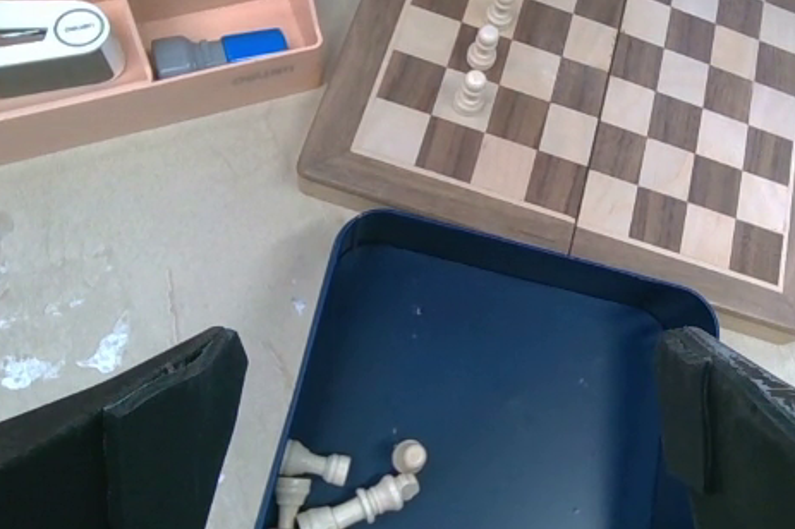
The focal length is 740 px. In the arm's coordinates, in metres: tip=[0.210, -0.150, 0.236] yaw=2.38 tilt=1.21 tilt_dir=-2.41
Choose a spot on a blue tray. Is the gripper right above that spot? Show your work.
Blue tray: pixel (483, 337)
Where the gripper would land: (382, 439)
Error right in the image ≈ 0.049 m
Error up in the image ≈ 0.050 m
Image right, in the arm's axes = (cos(yaw), sin(yaw)) = (cos(2.38), sin(2.38)) = (-0.724, 0.690)
Image up, in the arm's axes = (-sin(yaw), cos(yaw)) = (-0.690, -0.724)
Move = error right * image right + error up * image up = 0.049 * (-0.724, 0.690) + 0.050 * (-0.690, -0.724) = (-0.070, -0.002) m
Target = tip + move = (0.210, -0.150) + (-0.070, -0.002) = (0.140, -0.152) m
Distance to move = sqrt((-0.070)^2 + (-0.002)^2) = 0.070 m
Lined up (within 0.02 m)? 0.070 >= 0.02, so no
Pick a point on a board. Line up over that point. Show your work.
Board: pixel (639, 160)
Where the gripper would land: (382, 439)
Error right in the image ≈ 0.130 m
Error up in the image ≈ 0.148 m
Image right, in the arm's axes = (cos(yaw), sin(yaw)) = (cos(2.38), sin(2.38)) = (-0.724, 0.690)
Image up, in the arm's axes = (-sin(yaw), cos(yaw)) = (-0.690, -0.724)
Move = error right * image right + error up * image up = 0.130 * (-0.724, 0.690) + 0.148 * (-0.690, -0.724) = (-0.196, -0.017) m
Target = tip + move = (0.210, -0.150) + (-0.196, -0.017) = (0.014, -0.167) m
Distance to move = sqrt((-0.196)^2 + (-0.017)^2) = 0.197 m
Already lined up (within 0.02 m)? 0.197 >= 0.02, so no
